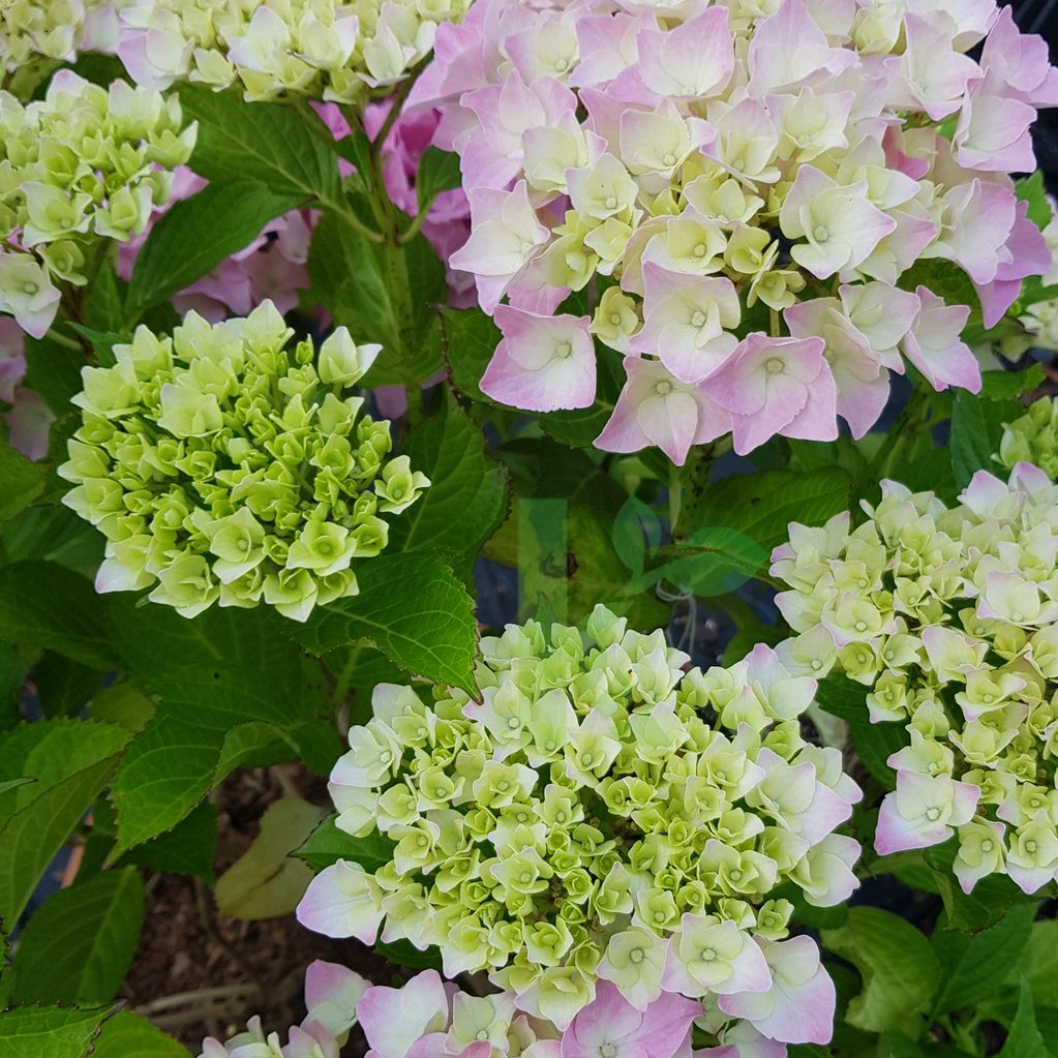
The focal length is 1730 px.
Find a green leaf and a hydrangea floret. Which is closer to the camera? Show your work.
Green leaf: pixel (211, 707), depth ≈ 45.6 cm
Hydrangea floret: pixel (602, 825), depth ≈ 39.9 cm
Comparison: 39.9 < 45.6
Closer: hydrangea floret
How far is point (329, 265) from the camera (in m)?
0.54
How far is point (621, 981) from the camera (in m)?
0.38
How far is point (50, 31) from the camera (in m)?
0.49
